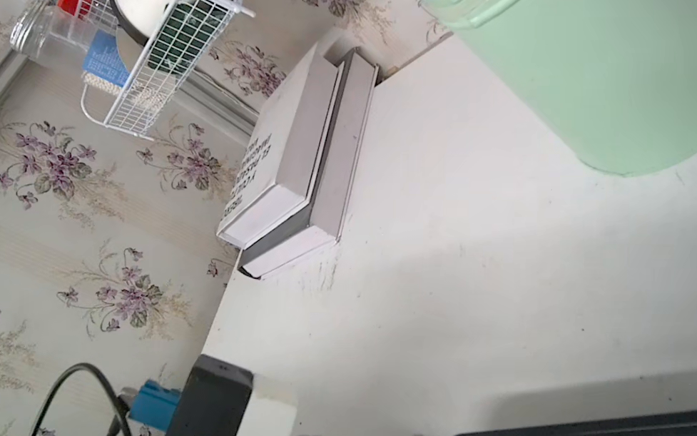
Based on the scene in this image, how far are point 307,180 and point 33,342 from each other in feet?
1.342

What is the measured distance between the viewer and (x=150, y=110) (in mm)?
576

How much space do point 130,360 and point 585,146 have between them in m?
0.644

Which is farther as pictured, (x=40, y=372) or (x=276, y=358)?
(x=40, y=372)

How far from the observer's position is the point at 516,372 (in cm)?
28.0

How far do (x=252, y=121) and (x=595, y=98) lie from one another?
2.219 ft

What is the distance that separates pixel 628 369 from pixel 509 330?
7.4 cm

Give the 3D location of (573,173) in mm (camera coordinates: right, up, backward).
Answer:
(148, 28, -309)

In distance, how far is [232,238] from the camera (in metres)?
0.612

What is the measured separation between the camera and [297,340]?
49.4cm

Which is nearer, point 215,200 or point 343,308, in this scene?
point 343,308

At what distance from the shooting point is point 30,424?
0.609 metres

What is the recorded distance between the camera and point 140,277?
2.341 feet

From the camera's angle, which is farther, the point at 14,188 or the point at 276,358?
the point at 14,188

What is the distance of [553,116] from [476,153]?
139mm

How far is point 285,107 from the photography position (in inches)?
23.43

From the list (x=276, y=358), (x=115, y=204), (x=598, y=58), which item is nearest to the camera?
(x=598, y=58)

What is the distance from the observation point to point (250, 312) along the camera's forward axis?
62.3 cm

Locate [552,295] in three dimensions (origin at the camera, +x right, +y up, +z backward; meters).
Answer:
(0.121, -0.042, -0.283)

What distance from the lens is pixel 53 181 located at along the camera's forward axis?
2.200 ft

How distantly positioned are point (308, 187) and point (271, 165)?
1.87 inches

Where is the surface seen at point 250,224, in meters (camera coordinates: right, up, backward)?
(-0.117, -0.006, -0.578)

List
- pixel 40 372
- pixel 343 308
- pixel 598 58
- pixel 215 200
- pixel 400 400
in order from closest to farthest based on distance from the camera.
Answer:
pixel 598 58
pixel 400 400
pixel 343 308
pixel 40 372
pixel 215 200
